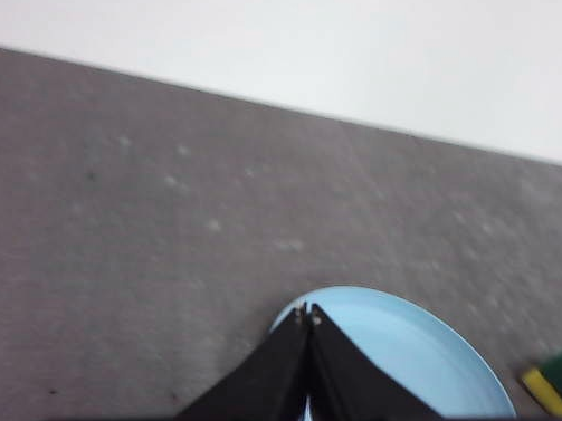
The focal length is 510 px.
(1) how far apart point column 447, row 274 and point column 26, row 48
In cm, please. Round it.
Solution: 61
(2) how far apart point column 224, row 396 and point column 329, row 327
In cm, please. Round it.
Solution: 3
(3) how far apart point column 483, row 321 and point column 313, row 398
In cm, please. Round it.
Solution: 46
